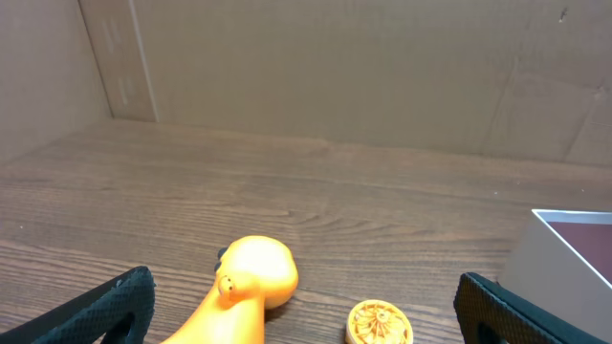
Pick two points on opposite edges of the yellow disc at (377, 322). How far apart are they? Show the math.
Actual size ≈ 4.9 cm
Endpoints: (347, 322), (408, 322)
Size in the image = 408 − 347 = 61 px
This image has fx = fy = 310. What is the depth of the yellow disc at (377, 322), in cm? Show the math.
Depth = focal length × actual size / size in the image = 310 × 4.9 / 61 = 24.9 cm
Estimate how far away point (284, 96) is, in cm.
58.8
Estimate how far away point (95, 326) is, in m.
0.07
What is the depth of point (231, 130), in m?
0.64
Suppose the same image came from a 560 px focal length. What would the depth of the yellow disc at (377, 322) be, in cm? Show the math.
Depth = focal length × actual size / size in the image = 560 × 4.9 / 61 = 45.0 cm
